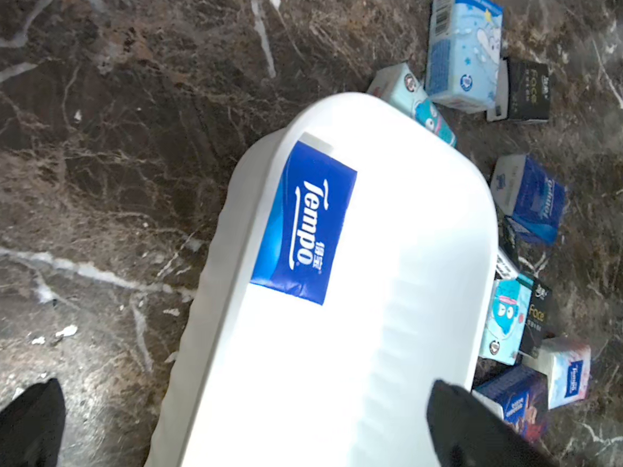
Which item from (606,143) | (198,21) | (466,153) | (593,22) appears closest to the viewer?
(198,21)

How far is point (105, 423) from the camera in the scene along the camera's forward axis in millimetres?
170

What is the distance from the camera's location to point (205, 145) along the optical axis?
7.21 inches

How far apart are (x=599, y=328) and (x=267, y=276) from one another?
0.498 meters

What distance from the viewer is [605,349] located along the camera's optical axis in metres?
0.525

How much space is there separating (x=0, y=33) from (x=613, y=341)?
0.679 m

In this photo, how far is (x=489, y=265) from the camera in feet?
0.724

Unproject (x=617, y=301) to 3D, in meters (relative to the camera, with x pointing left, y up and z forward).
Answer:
(-0.379, -0.077, 0.536)

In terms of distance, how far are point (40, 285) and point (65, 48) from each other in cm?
10.0

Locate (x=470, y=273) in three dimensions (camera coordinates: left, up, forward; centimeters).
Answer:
(-8.6, -2.0, 22.2)

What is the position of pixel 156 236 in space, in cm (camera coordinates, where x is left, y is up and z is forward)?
(7.9, -0.1, 17.3)

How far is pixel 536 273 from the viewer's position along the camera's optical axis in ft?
1.342

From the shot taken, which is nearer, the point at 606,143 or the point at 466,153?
the point at 466,153

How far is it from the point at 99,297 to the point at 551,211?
36.1 centimetres

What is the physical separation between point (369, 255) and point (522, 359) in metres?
0.246

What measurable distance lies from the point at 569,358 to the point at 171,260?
1.282ft

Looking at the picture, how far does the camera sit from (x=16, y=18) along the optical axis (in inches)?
4.97

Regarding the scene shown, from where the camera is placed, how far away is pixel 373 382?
0.812ft

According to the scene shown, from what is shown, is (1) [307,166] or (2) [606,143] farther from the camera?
(2) [606,143]

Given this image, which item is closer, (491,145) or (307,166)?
(307,166)

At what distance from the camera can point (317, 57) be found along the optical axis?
0.219m

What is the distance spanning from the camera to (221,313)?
0.135 meters

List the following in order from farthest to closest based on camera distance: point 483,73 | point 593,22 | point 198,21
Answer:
point 593,22 → point 483,73 → point 198,21
